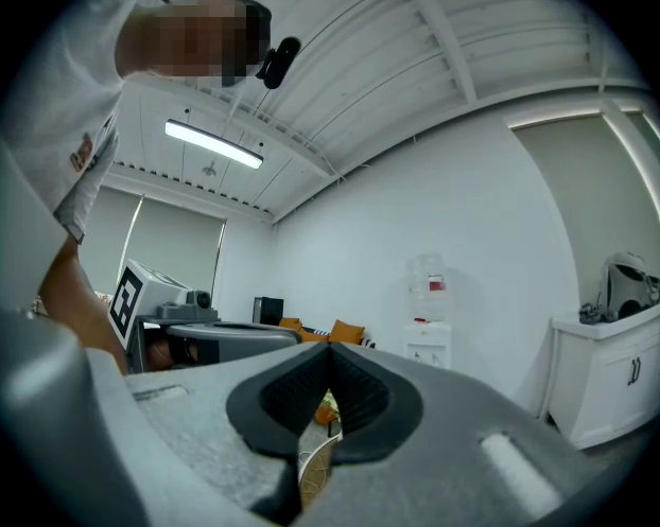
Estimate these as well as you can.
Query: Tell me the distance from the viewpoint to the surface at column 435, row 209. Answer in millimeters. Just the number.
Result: 1250
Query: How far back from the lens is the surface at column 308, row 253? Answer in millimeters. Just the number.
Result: 2497
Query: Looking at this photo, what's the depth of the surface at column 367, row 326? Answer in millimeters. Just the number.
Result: 1538
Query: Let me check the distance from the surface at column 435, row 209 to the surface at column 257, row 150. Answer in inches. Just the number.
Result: 91
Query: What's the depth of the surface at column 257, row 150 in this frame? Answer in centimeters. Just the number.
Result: 181
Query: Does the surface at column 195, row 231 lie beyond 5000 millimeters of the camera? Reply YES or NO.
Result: NO
